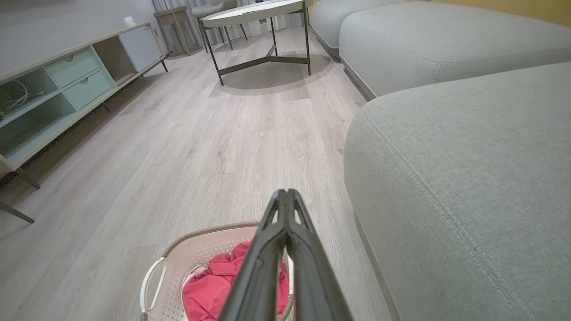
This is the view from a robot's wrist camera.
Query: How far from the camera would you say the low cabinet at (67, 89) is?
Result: I'd say 53.4 inches.
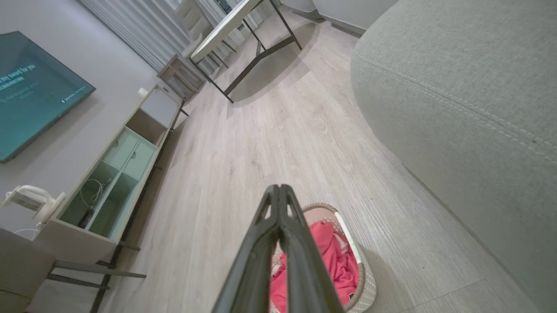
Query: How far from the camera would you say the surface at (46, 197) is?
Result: I'd say 51.6 inches.
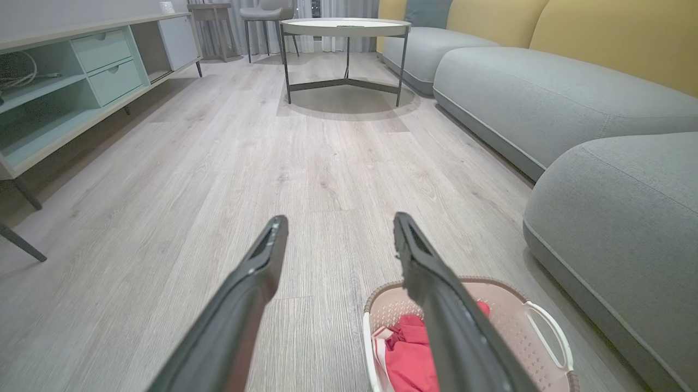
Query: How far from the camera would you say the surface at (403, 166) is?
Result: I'd say 44.5 inches.
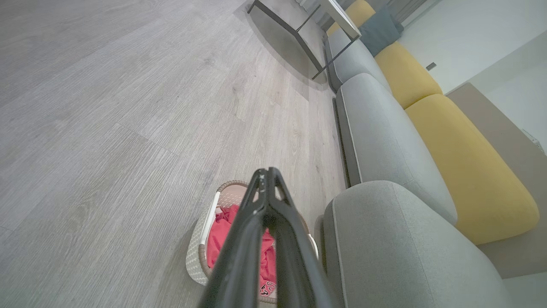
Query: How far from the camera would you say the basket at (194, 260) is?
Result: I'd say 16.3 inches.
